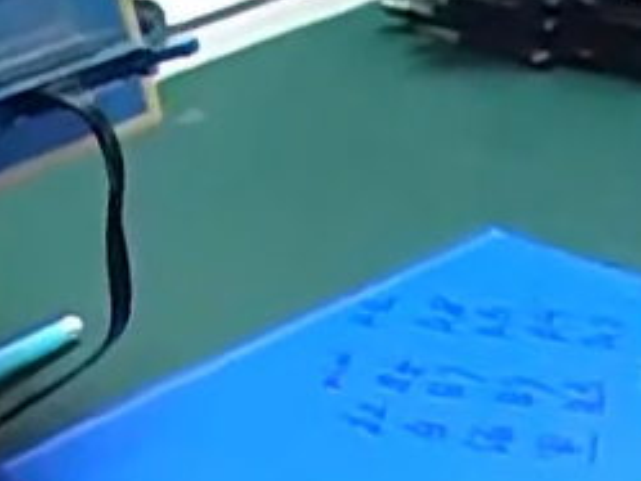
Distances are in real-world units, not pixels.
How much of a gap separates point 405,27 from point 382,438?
38.5 centimetres

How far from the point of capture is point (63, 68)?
0.401 metres

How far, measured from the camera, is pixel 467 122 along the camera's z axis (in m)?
0.720

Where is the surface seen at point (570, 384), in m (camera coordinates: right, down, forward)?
(0.072, 0.041, 0.450)

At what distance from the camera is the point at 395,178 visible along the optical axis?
708mm

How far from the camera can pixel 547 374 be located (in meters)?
0.457

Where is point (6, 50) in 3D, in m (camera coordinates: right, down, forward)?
(-0.079, -0.048, 0.401)

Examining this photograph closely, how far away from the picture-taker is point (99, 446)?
430 millimetres

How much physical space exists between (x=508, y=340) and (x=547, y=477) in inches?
2.82

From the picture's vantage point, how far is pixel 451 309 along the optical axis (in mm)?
498

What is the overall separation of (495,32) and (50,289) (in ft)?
0.940

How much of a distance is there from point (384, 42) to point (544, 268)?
282 mm

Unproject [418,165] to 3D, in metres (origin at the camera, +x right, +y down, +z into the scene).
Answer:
(0.044, -0.034, 0.706)

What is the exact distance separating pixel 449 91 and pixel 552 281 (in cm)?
23.3

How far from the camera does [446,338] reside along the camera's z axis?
0.480 meters

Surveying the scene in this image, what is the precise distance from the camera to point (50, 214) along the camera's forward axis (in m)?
0.546

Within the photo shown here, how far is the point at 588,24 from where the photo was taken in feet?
2.392

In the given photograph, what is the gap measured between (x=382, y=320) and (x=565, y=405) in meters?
0.077
